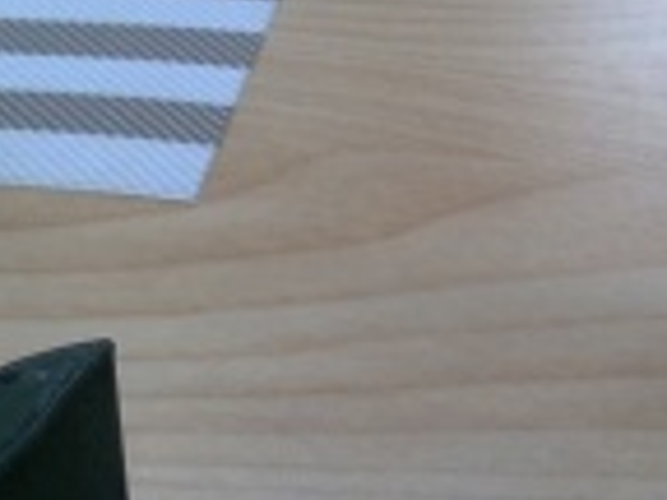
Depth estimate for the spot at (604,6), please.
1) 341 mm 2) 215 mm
2
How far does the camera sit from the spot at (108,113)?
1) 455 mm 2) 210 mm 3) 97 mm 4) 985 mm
2
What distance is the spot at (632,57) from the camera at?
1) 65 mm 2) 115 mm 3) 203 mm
3
